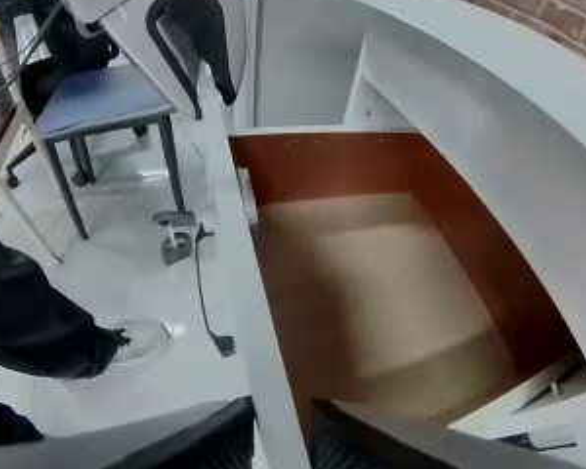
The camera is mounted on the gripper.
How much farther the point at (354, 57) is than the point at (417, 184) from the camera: 28.2 cm.
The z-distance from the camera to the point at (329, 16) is 55.3 cm.
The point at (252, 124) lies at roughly 70.2 cm from the camera.
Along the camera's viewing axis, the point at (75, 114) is 60.2 cm out.
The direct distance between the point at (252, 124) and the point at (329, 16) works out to 29.8 cm.
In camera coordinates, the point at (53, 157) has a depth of 62.1 cm.
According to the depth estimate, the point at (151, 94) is 66.3 cm from the camera.
